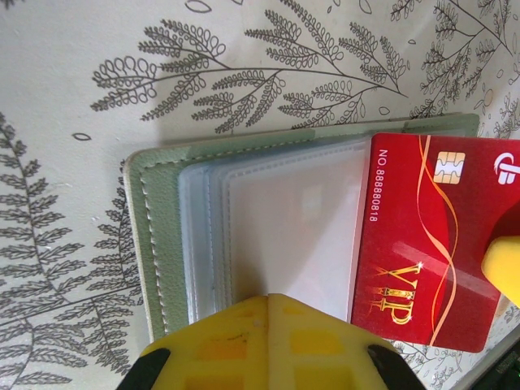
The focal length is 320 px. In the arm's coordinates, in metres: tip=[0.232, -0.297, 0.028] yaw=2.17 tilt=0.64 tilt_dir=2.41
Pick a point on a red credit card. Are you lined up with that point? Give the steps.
Red credit card: pixel (443, 194)
Spot straight below the gripper: (243, 289)
Offset right in the picture ≈ 0.059 m
Offset up in the picture ≈ 0.028 m
Picture right, in the arm's axes = (cos(yaw), sin(yaw)) = (cos(2.17), sin(2.17)) = (-0.564, 0.826)
Picture up, in the arm's axes = (-sin(yaw), cos(yaw)) = (-0.826, -0.564)
Move = offset right · picture right + offset up · picture up = 0.059 · (-0.564, 0.826) + 0.028 · (-0.826, -0.564) = (-0.056, 0.033) m
Target = tip + move = (0.232, -0.297) + (-0.056, 0.033) = (0.176, -0.264) m
Length of the move = √((-0.056)² + 0.033²) = 0.065 m
Lined up (within 0.02 m)? 0.065 ≥ 0.02, so no
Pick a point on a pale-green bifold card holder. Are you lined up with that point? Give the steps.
Pale-green bifold card holder: pixel (152, 170)
Spot straight below the gripper: (243, 289)
Offset right in the picture ≈ -0.026 m
Offset up in the picture ≈ 0.045 m
Picture right, in the arm's axes = (cos(yaw), sin(yaw)) = (cos(2.17), sin(2.17)) = (-0.564, 0.826)
Picture up, in the arm's axes = (-sin(yaw), cos(yaw)) = (-0.826, -0.564)
Move = offset right · picture right + offset up · picture up = -0.026 · (-0.564, 0.826) + 0.045 · (-0.826, -0.564) = (-0.023, -0.047) m
Target = tip + move = (0.232, -0.297) + (-0.023, -0.047) = (0.209, -0.344) m
Length of the move = √((-0.023)² + (-0.047)²) = 0.052 m
Lined up (within 0.02 m)? 0.052 ≥ 0.02, so no
